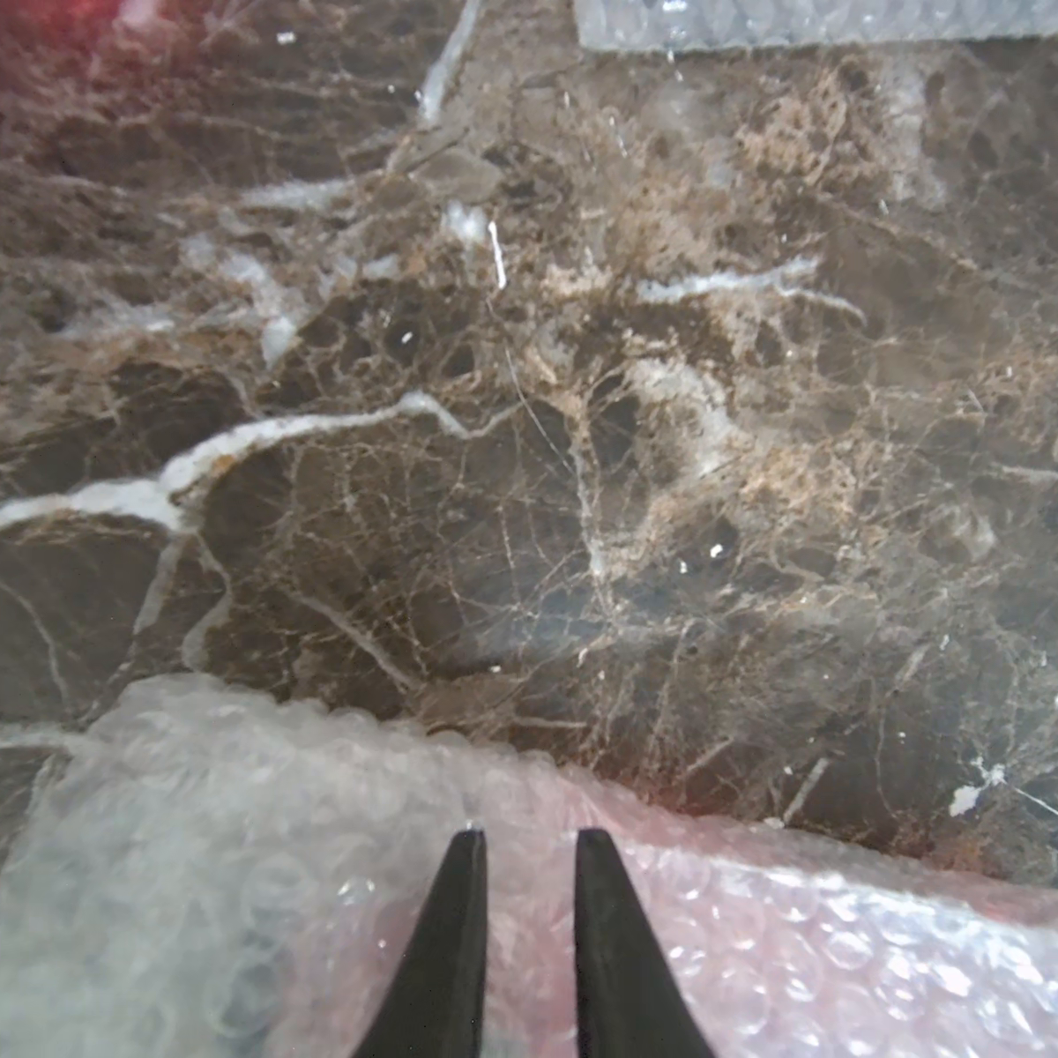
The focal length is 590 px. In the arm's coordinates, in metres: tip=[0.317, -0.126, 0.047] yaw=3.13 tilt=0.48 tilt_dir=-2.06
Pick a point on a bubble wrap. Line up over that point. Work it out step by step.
Bubble wrap: at (604, 34)
Spot straight below the gripper: (490, 762)
Gap right in the picture: about 0.023 m
Gap up in the picture: about 0.147 m
Picture right, in the arm's axes = (cos(yaw), sin(yaw)) = (cos(3.13), sin(3.13)) = (-1.000, 0.012)
Picture up, in the arm's axes = (-sin(yaw), cos(yaw)) = (-0.012, -1.000)
Move = gap right * picture right + gap up * picture up = 0.023 * (-1.000, 0.012) + 0.147 * (-0.012, -1.000) = (-0.025, -0.147) m
Goal = tip + move = (0.317, -0.126) + (-0.025, -0.147) = (0.292, -0.273) m
Distance to move = sqrt((-0.025)^2 + (-0.147)^2) = 0.149 m
Lined up before moving (within 0.02 m)? 0.149 >= 0.02, so no
